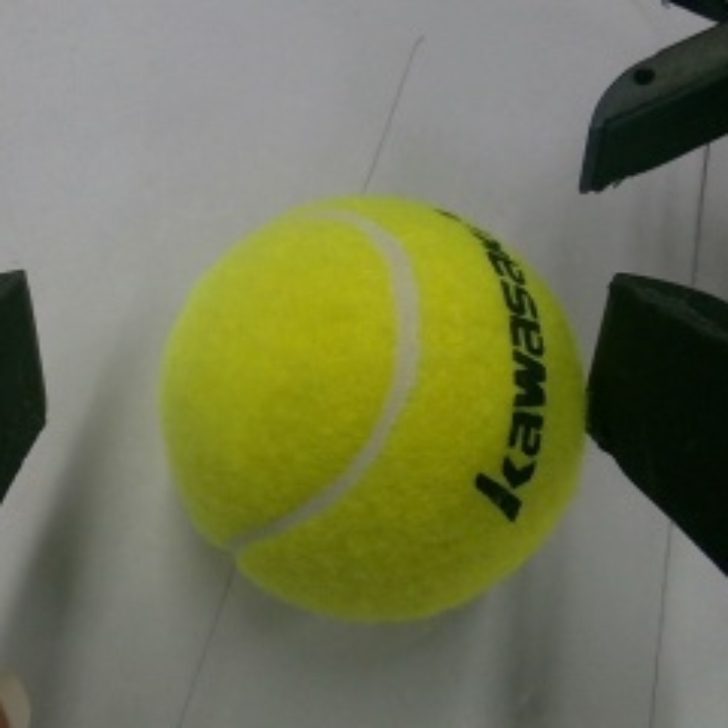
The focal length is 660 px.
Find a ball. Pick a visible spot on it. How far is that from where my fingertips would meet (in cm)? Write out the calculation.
Where the fingertips would meet: at (302, 335), depth ≈ 10.8 cm
Ball: at (371, 401), depth ≈ 7.7 cm
Ahead = object depth − fingertip depth = 7.7 − 10.8 = -3.1 cm
Right of the fingertips ≈ 0.7 cm
Down from the fingertips ≈ 0.9 cm
Distance = √(ahead² + right² + down²) = √((-3.1)² + 0.7² + 0.9²) = 3.3 cm
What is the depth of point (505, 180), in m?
0.179
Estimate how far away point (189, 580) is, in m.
0.125
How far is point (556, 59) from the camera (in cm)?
20.1
